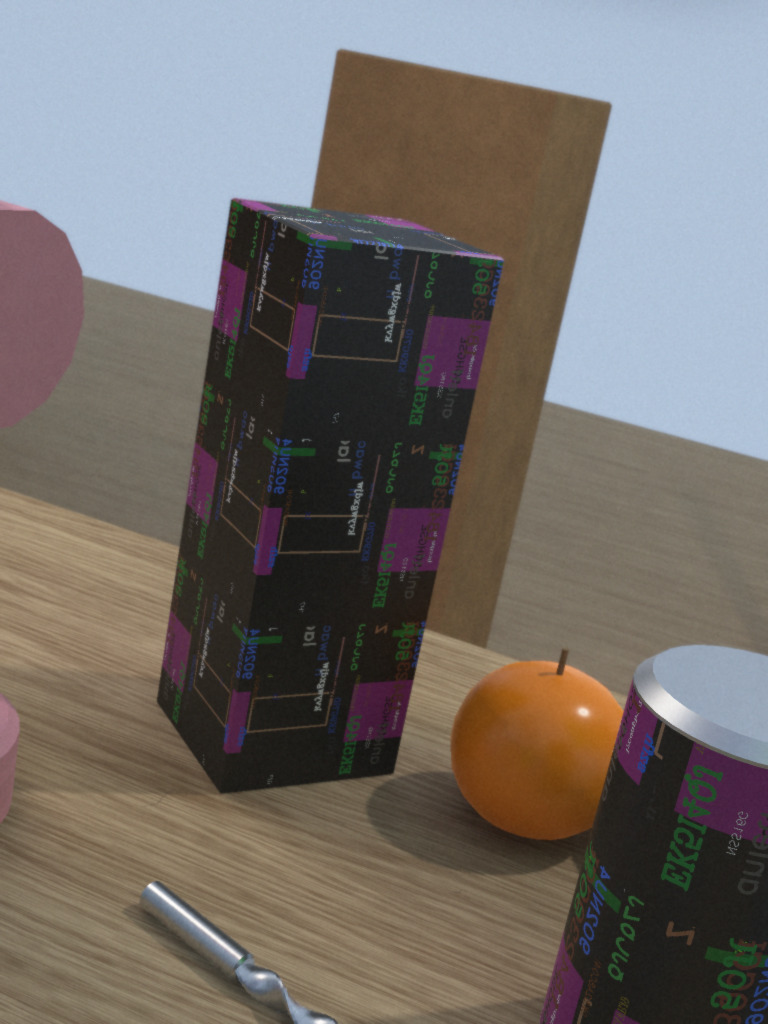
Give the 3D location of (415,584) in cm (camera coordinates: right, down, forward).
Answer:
(1.2, 2.7, 49.0)

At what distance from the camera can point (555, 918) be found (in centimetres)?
45.0

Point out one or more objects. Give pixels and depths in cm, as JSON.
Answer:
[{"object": "box", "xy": [320, 490], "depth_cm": 45.5}]

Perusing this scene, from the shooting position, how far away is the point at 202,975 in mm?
390

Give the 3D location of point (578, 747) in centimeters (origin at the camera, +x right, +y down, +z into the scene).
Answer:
(6.8, 8.2, 46.5)

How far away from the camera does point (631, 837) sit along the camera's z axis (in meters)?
0.345

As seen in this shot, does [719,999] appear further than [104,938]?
No

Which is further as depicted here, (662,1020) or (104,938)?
(104,938)

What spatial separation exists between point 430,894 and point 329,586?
4.35 inches

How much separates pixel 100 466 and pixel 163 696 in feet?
9.701

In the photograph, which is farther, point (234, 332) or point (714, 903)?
point (234, 332)

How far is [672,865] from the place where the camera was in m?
0.336

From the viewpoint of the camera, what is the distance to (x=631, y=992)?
349 mm

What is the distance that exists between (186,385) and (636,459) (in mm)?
1525

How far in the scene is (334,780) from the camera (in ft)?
1.664

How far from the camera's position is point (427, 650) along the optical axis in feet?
2.091

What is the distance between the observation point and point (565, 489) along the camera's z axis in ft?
13.168

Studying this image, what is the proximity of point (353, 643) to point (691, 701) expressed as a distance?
6.84 inches
